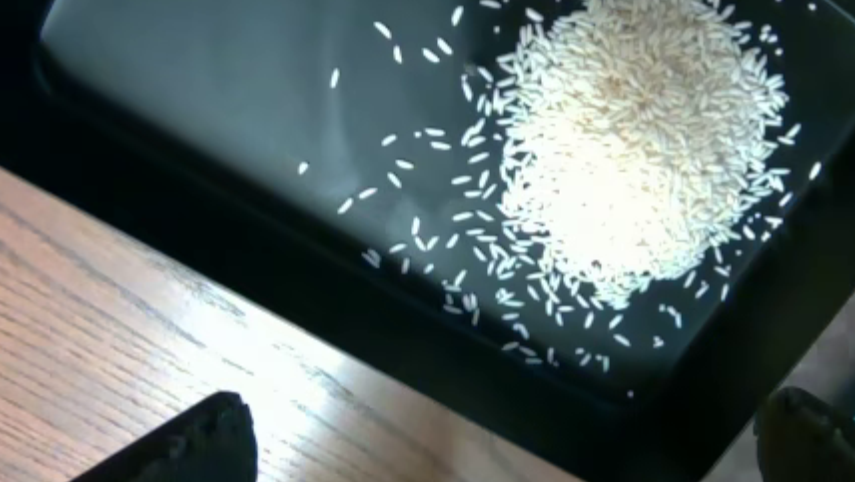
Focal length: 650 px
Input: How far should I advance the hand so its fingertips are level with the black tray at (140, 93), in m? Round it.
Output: 0.13 metres
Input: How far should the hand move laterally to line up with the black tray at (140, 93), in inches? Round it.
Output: 5 inches to the left
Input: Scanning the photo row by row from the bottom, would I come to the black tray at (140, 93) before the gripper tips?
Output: no
